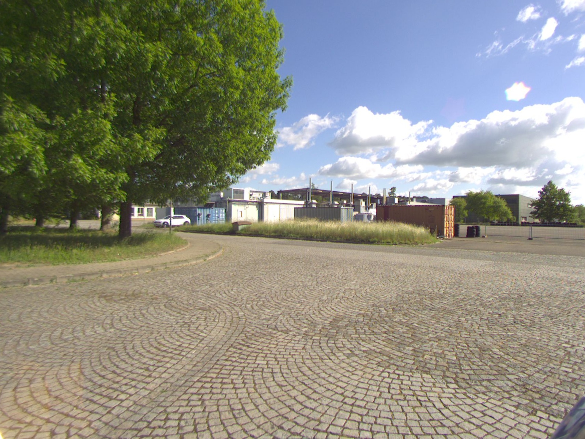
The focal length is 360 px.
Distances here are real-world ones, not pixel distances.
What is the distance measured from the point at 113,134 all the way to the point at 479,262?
12.4 meters

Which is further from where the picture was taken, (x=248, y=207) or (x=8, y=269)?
(x=248, y=207)

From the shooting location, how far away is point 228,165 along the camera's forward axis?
14.2 metres

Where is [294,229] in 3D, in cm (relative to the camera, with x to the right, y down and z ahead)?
(14, 78, 2895)

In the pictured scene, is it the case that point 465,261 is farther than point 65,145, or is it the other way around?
point 465,261

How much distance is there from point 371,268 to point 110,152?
7721 mm

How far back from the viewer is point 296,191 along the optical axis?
247ft

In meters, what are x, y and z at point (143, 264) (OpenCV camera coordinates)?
(-4.23, 1.22, 10.45)

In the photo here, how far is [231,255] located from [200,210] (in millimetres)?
37215

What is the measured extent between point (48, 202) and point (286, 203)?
1713 inches

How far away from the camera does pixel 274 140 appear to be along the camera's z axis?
15.3 metres

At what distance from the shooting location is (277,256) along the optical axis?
13865 mm

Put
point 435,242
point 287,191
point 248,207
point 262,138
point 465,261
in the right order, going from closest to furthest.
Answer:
point 465,261 → point 262,138 → point 435,242 → point 248,207 → point 287,191

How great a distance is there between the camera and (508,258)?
13875 millimetres

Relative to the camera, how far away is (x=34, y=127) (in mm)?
8361

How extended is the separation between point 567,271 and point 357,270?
20.1 feet

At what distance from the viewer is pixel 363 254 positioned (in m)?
14.8

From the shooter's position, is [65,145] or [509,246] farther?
[509,246]

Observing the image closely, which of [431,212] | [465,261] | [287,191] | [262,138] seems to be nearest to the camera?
[465,261]

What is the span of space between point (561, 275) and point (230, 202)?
4743 centimetres

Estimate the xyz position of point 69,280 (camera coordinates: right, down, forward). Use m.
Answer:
(-5.00, 1.32, 8.31)

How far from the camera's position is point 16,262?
30.6 feet

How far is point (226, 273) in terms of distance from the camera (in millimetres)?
9470
